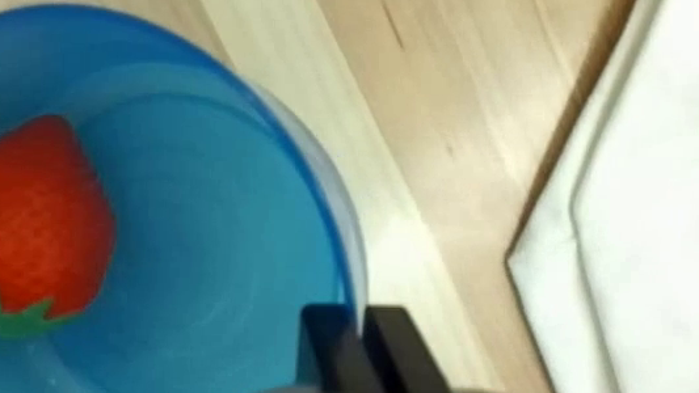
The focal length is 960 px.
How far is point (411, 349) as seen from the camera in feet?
0.496

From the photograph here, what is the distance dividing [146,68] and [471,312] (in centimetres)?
12.3

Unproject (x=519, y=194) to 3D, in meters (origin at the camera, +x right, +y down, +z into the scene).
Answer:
(0.046, 0.000, 0.279)

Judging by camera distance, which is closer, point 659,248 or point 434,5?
point 434,5

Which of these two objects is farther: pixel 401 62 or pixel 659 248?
pixel 659 248

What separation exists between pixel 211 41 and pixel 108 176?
0.049 m

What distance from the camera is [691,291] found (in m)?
0.291

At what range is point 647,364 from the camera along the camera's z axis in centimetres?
29.2

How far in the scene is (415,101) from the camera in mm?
267

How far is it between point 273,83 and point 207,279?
60 mm

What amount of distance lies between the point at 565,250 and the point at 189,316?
0.113 m

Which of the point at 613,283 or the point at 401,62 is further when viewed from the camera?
the point at 613,283

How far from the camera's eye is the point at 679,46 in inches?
10.87

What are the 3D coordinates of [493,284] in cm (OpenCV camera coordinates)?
(4.0, 2.5, 28.2)

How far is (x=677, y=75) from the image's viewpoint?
0.911 feet

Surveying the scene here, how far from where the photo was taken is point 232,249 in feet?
0.737

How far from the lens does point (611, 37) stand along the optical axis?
277 mm

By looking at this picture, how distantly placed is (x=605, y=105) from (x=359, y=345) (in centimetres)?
15.0

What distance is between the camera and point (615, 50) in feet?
0.910

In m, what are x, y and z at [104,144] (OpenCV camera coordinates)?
(-0.058, -0.012, 0.223)

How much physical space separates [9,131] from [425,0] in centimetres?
11.6
